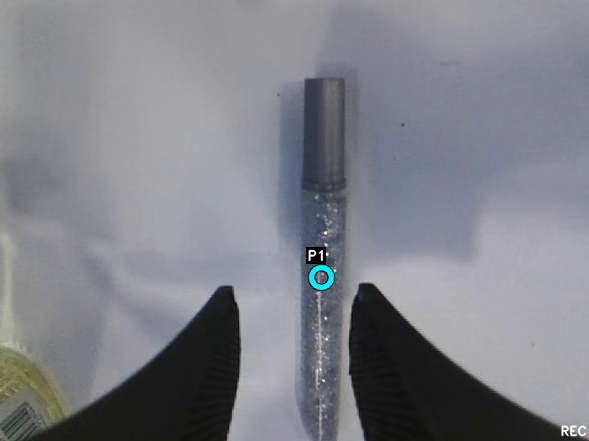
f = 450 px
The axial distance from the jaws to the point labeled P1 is 1.9 centimetres.
